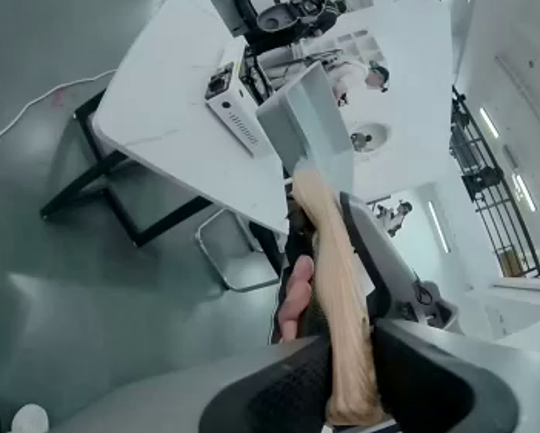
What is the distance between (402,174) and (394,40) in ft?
7.507

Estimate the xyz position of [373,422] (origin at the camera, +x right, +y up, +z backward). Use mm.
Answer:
(35, -89, -74)

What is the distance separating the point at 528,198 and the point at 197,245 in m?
6.474

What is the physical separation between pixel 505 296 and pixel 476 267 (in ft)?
3.679

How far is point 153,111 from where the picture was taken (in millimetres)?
434

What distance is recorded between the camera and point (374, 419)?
74 millimetres

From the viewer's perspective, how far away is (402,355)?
0.070 m

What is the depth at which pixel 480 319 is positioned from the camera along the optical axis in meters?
2.887

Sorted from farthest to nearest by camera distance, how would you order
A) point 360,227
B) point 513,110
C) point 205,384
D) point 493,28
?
point 513,110, point 493,28, point 360,227, point 205,384

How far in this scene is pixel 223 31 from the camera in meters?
0.745

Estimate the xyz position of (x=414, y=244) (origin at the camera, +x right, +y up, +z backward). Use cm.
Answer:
(275.2, -58.2, -389.2)

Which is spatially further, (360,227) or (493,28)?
(493,28)

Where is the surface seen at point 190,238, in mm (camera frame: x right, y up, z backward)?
(-482, -128, -1463)

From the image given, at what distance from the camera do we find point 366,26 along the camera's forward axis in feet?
9.647

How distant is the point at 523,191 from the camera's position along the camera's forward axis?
3.211m

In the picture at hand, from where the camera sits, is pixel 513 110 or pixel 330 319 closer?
pixel 330 319

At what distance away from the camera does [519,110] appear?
295.8cm

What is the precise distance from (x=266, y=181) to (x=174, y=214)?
407 mm

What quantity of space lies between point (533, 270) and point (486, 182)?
190.8 centimetres

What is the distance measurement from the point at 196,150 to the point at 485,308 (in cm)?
481.8

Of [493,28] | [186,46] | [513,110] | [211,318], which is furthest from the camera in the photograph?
[513,110]

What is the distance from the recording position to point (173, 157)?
0.463m

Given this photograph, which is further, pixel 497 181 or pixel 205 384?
pixel 497 181
